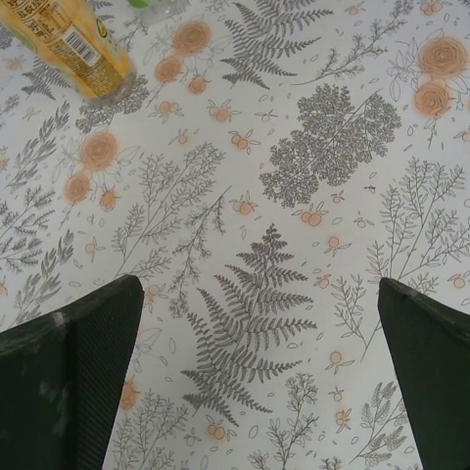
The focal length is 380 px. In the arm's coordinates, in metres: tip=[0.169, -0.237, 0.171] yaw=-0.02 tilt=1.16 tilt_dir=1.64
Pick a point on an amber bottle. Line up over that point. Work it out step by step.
Amber bottle: at (58, 40)
Spot straight below the gripper: (300, 315)
Gap right in the image ≈ -0.175 m
Gap up in the image ≈ 0.207 m
Image right, in the arm's axes = (cos(yaw), sin(yaw)) = (cos(-0.02), sin(-0.02)) = (1.000, -0.020)
Image up, in the arm's axes = (-sin(yaw), cos(yaw)) = (0.020, 1.000)
Move = gap right × image right + gap up × image up = -0.175 × (1.000, -0.020) + 0.207 × (0.020, 1.000) = (-0.171, 0.210) m
New position = tip + move = (0.169, -0.237) + (-0.171, 0.210) = (-0.002, -0.027) m
Length of the move = √((-0.171)² + 0.210²) = 0.271 m
Lined up to begin with (within 0.02 m)? 0.271 ≥ 0.02, so no
